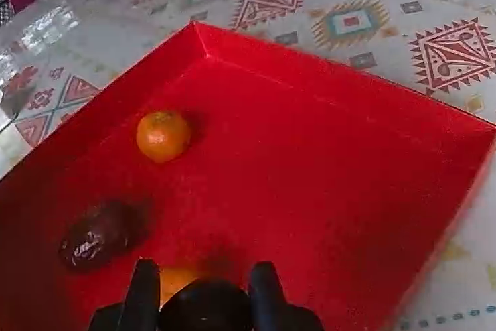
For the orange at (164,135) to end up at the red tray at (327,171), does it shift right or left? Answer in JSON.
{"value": "right"}

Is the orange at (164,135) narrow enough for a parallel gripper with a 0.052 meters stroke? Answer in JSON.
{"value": true}

